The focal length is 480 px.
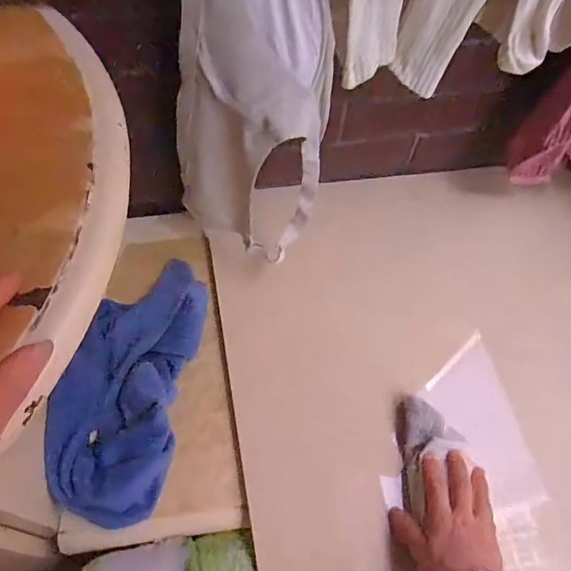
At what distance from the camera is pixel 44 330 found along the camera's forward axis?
0.256 m

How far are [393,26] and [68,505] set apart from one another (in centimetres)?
56.2

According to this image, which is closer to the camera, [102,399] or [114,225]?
[114,225]

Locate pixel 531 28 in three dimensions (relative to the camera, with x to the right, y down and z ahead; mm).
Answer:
(237, -249, 524)

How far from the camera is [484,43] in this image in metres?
0.638

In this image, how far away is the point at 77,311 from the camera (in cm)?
27.3

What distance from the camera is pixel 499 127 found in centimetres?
67.6

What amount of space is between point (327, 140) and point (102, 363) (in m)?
0.426

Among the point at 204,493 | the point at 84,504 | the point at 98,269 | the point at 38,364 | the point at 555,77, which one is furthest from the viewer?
the point at 555,77

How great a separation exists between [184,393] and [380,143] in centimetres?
44.9

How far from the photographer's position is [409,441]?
0.527m

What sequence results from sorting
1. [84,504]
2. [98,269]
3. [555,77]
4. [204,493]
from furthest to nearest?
[555,77] → [204,493] → [84,504] → [98,269]

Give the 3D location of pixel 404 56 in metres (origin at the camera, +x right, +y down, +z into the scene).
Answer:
(0.116, -0.228, 0.524)

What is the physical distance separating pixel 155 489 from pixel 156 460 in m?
0.030

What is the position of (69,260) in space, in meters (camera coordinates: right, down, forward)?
(-0.129, -0.015, 0.280)

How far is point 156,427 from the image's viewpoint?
0.509m

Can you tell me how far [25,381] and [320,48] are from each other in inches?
14.96

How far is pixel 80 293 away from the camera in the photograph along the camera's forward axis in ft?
0.907

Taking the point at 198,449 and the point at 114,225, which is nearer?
the point at 114,225

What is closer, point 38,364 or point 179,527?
point 38,364

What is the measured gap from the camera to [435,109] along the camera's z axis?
70.5 centimetres

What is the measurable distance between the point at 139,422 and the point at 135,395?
3.0cm

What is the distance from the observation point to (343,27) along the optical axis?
0.474m
